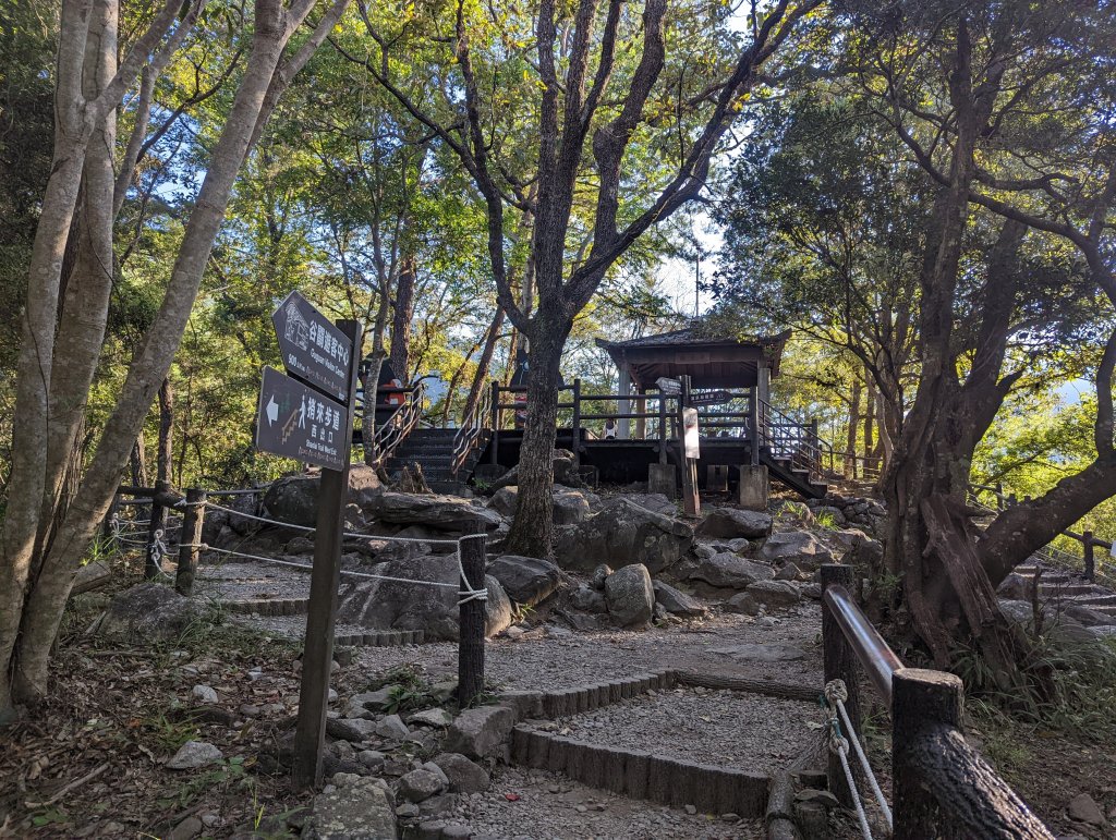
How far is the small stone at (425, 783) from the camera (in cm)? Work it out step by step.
Edges: (398, 793), (443, 775)
Real span ≈ 21.8 cm
Span in the image = sqrt((443 - 398)^2 + (793 - 775)^2) = 48 px
Focal length ≈ 690 px
Distance from the camera = focal length * real span / span in the image = 690 * 21.8 / 48 = 313.4 cm
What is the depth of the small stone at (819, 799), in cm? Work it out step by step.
Edges: (795, 795), (837, 803)
Real span ≈ 18.2 cm
Span in the image = sqrt((837 - 795)^2 + (803 - 795)^2) = 43 px
Distance from the camera = focal length * real span / span in the image = 690 * 18.2 / 43 = 292.0 cm
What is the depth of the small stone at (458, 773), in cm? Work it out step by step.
Edges: (433, 759), (488, 789)
Real span ≈ 29.7 cm
Span in the image = sqrt((488 - 433)^2 + (789 - 759)^2) = 63 px
Distance from the camera = focal length * real span / span in the image = 690 * 29.7 / 63 = 325.3 cm
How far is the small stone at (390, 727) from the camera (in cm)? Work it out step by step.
Edges: (374, 730), (409, 730)
Real span ≈ 17.3 cm
Span in the image = 409 - 374 = 35 px
Distance from the camera = focal length * real span / span in the image = 690 * 17.3 / 35 = 341.1 cm
